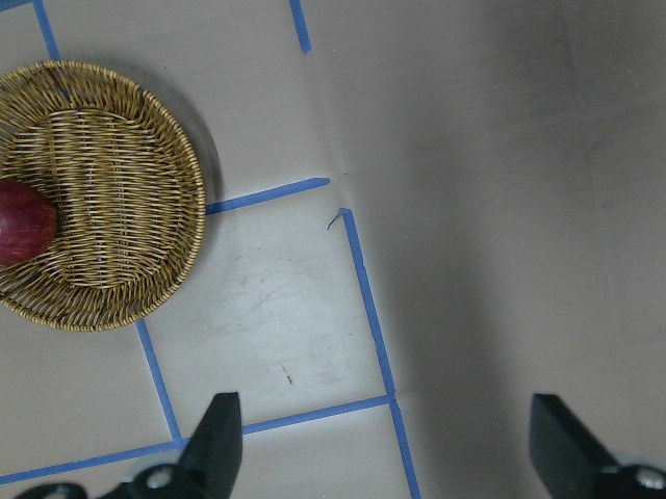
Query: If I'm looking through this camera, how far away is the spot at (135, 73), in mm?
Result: Its depth is about 462 mm.
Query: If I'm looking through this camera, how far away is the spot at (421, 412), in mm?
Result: Its depth is about 510 mm.
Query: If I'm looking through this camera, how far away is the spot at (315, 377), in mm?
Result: Its depth is about 508 mm.
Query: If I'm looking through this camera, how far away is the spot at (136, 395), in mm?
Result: Its depth is about 519 mm.
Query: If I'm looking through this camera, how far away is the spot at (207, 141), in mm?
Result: Its depth is about 471 mm.
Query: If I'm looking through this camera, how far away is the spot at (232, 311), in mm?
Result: Its depth is about 500 mm.
